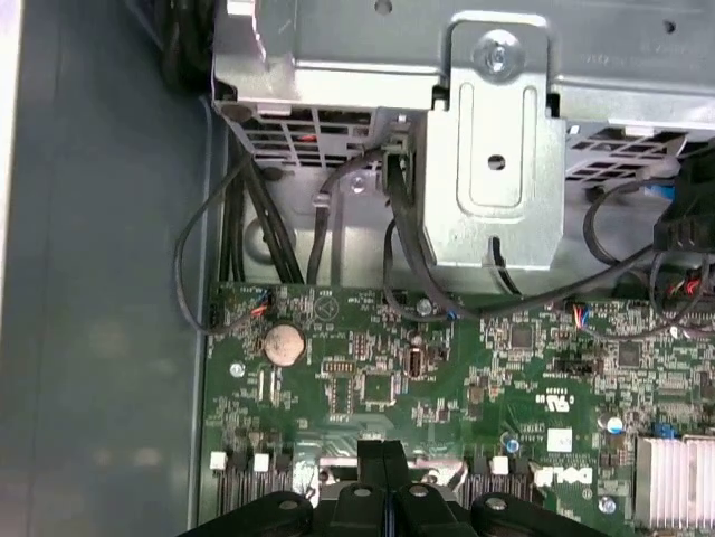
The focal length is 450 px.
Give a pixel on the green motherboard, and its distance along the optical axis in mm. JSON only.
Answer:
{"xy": [369, 382], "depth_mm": 228}

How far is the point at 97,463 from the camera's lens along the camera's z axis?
0.430ft

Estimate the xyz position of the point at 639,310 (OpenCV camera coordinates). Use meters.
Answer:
(0.151, 0.020, 0.233)

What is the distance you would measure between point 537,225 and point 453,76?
58 millimetres

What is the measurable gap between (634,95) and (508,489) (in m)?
0.18

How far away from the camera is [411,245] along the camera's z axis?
0.524ft

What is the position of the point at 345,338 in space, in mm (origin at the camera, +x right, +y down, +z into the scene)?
(-5, 33, 228)

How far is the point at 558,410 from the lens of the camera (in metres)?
0.23

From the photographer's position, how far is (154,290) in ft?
0.55

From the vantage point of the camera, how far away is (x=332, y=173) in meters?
0.23

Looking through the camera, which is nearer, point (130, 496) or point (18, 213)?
point (18, 213)

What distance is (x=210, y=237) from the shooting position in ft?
0.75

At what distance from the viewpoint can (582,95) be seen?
0.15 metres

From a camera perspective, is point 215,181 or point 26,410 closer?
point 26,410

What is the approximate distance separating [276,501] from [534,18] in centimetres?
16.8

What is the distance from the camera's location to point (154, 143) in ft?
0.53

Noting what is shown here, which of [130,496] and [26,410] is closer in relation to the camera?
[26,410]

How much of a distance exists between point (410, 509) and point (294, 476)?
14.5cm
